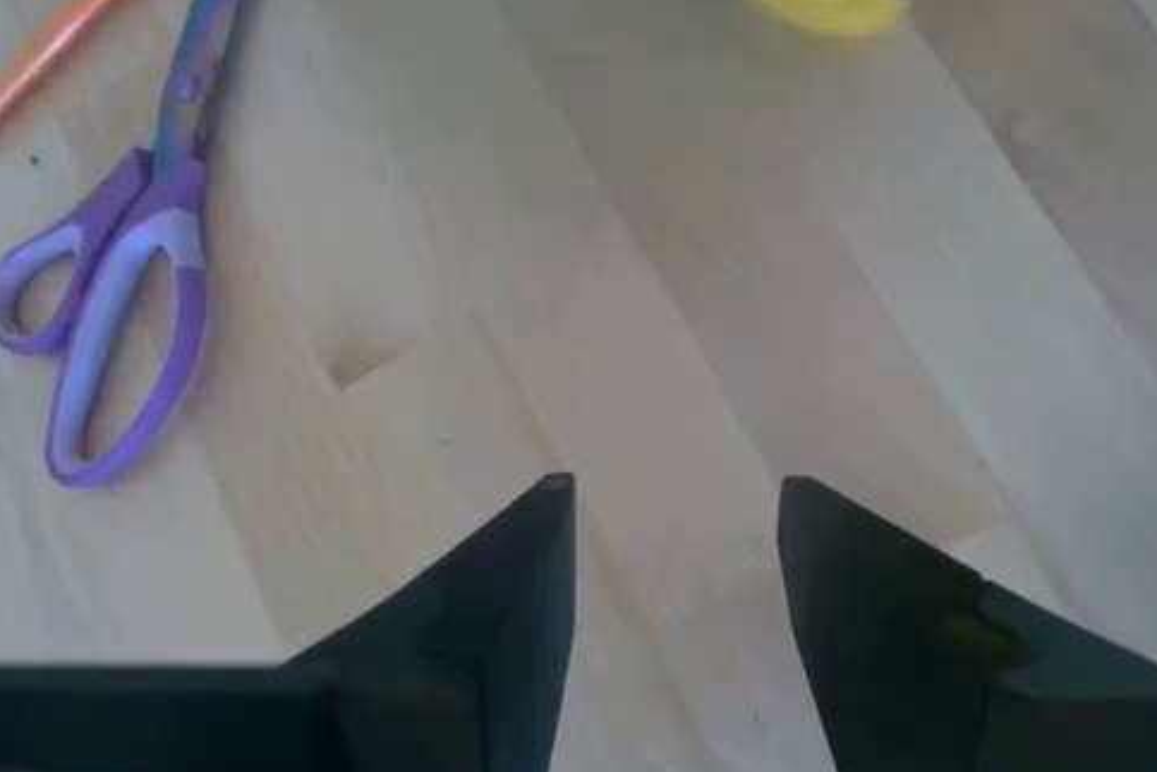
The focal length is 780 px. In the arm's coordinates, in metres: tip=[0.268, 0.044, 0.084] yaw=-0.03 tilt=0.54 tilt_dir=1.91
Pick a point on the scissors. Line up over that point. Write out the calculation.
Scissors: at (137, 219)
Where the gripper would land: (723, 506)
Offset right in the image ≈ -0.169 m
Offset up in the image ≈ 0.082 m
Image right, in the arm's axes = (cos(yaw), sin(yaw)) = (cos(-0.03), sin(-0.03)) = (1.000, -0.030)
Image up, in the arm's axes = (-sin(yaw), cos(yaw)) = (0.030, 1.000)
Move = offset right × image right + offset up × image up = -0.169 × (1.000, -0.030) + 0.082 × (0.030, 1.000) = (-0.167, 0.087) m
Target = tip + move = (0.268, 0.044) + (-0.167, 0.087) = (0.101, 0.131) m
Distance to move = √((-0.167)² + 0.087²) = 0.188 m
Lined up before the move (within 0.02 m)? 0.188 ≥ 0.02, so no
